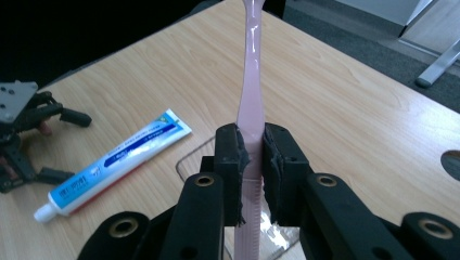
Edge to edge, how wide is the blue-and-white toothpaste tube? Round it. Write numbers in words.
Answer:
four centimetres
Of the pink plastic toothbrush and the blue-and-white toothpaste tube, which is a longer way from the camera?
Answer:
the blue-and-white toothpaste tube
